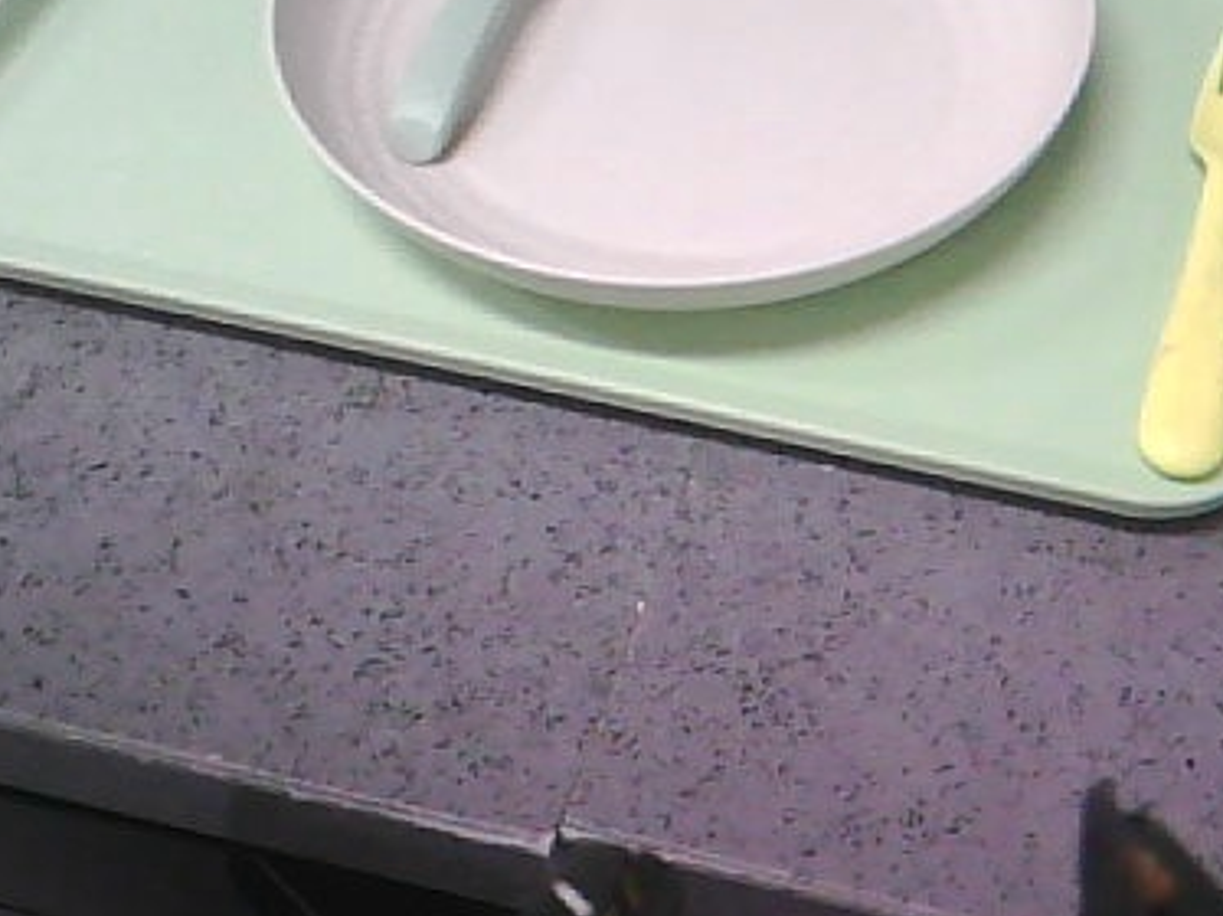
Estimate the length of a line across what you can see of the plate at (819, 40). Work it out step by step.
Real size ≈ 22.0 cm
Edges: (273, 35), (1090, 35)
Apparent size = 1090 − 273 = 817 px
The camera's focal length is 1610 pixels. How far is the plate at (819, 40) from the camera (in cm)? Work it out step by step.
Depth = focal length × real size / apparent size = 1610 × 22.0 / 817 = 43.4 cm
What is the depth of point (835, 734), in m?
0.350
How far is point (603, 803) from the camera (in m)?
0.341
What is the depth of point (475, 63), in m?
0.458
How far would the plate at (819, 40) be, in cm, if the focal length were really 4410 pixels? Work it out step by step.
Depth = focal length × real size / apparent size = 4410 × 22.0 / 817 = 118.8 cm
